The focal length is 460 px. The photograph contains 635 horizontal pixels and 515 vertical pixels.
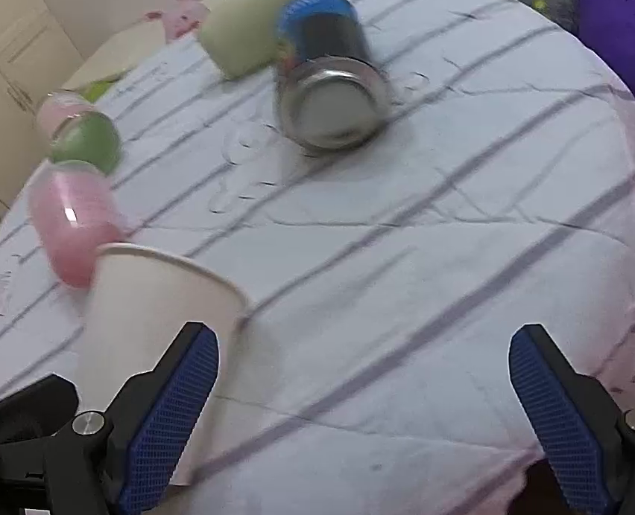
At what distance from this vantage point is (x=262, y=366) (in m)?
0.201

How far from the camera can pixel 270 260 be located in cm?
23.6

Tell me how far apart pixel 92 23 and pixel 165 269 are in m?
2.019

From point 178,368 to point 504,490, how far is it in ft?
0.430

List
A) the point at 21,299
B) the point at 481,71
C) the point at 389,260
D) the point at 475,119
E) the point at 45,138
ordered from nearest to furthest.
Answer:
the point at 389,260, the point at 475,119, the point at 481,71, the point at 21,299, the point at 45,138

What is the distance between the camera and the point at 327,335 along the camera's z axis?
0.644 feet

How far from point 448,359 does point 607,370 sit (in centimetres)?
7.8

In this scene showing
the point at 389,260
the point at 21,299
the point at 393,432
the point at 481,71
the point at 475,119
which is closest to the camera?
the point at 393,432

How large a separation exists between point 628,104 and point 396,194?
173 millimetres

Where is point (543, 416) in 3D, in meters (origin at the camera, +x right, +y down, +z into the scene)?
(0.049, 0.037, 0.090)

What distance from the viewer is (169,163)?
1.107ft

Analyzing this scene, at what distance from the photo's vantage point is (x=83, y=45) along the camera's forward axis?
1.794 metres

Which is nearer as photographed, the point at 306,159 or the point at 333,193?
the point at 333,193

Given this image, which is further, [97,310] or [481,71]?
[481,71]

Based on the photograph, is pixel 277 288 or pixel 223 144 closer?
pixel 277 288

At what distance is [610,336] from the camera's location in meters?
0.166

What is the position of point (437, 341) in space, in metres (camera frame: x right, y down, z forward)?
(0.047, 0.034, 0.176)

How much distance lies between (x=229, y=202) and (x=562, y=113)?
0.202 meters

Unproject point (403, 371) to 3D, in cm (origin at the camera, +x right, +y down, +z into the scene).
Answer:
(3.3, 4.5, 17.4)

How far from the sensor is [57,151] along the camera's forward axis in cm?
33.2

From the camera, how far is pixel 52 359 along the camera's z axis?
10.32 inches

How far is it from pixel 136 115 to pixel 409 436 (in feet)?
1.291

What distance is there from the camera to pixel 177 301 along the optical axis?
0.173m
